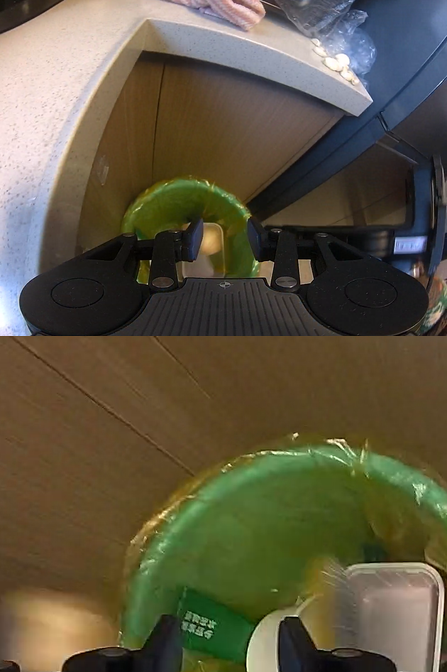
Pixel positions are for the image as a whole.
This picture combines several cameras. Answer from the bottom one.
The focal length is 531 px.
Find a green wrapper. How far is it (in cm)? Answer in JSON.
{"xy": [211, 625], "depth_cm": 50.9}
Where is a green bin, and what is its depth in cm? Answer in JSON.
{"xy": [363, 466], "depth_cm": 40.7}
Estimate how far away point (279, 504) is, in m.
0.46
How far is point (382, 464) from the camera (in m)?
0.41
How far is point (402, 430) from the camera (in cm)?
48.6
